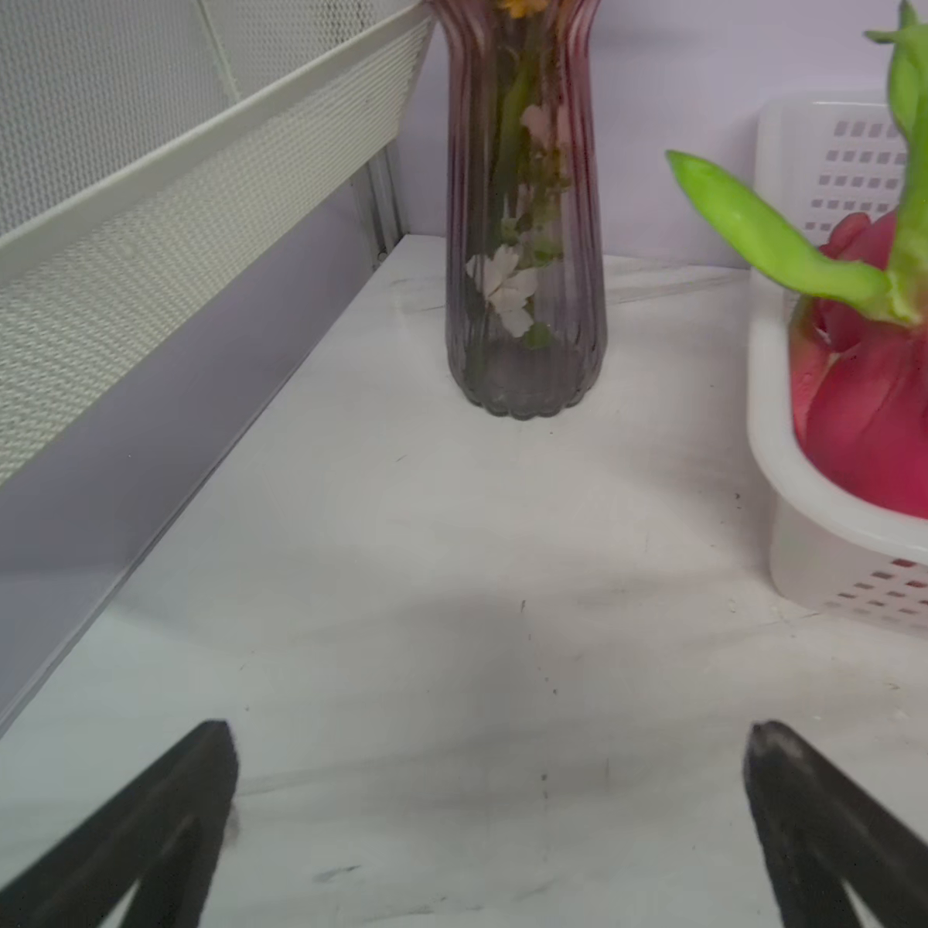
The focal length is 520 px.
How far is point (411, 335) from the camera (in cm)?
38.8
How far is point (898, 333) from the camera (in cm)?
17.3
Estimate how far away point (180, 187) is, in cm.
14.1
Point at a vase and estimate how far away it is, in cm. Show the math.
Pixel: (524, 240)
Edges: (447, 210), (596, 206)
Size in pixels = √((596 - 447)² + (210 - 206)²) = 149 px
Real size ≈ 7.5 cm
Depth = focal length × real size / size in pixels = 520 × 7.5 / 149 = 26.2 cm
